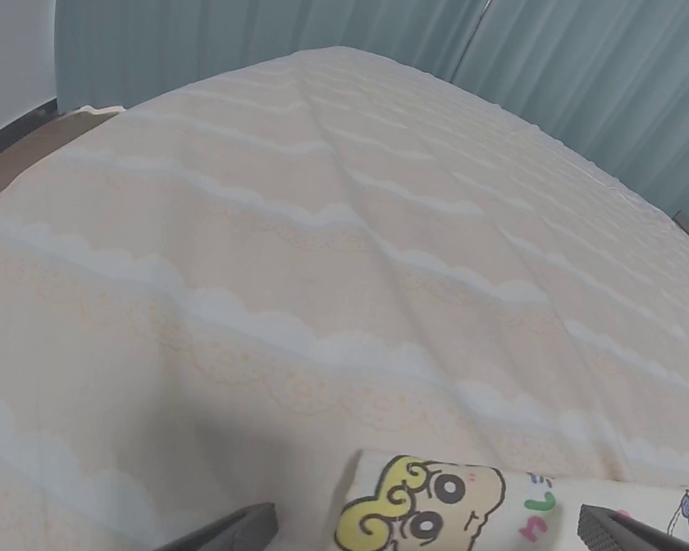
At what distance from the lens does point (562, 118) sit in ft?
3.28

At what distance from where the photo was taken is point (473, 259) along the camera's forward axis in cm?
18.6

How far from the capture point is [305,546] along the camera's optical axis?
0.222 feet

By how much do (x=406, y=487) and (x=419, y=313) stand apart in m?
0.08

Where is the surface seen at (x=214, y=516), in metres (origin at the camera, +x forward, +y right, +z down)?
(0.071, -0.039, 0.061)

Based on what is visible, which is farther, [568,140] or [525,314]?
[568,140]

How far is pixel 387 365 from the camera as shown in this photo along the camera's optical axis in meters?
0.12

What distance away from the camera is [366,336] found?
0.13 metres

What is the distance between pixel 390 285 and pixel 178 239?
0.10m

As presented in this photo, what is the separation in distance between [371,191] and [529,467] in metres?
0.18

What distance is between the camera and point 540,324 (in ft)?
0.51

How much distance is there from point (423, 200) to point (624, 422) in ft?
0.63

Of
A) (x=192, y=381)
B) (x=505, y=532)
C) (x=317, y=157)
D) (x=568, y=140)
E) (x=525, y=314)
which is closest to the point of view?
(x=505, y=532)

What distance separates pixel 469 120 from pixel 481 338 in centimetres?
50.5

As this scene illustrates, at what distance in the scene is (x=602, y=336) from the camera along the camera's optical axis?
0.17 metres

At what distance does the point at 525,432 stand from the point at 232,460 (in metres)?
0.11

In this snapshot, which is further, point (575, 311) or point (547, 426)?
point (575, 311)

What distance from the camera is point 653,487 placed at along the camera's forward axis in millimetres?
77

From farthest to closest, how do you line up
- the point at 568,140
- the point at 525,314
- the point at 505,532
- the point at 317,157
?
the point at 568,140, the point at 317,157, the point at 525,314, the point at 505,532

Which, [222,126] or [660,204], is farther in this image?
[660,204]

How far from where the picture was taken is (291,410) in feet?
0.32

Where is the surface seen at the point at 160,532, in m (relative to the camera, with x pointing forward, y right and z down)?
(0.065, -0.054, 0.062)

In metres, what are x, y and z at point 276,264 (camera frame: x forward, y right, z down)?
(0.148, -0.030, -0.005)
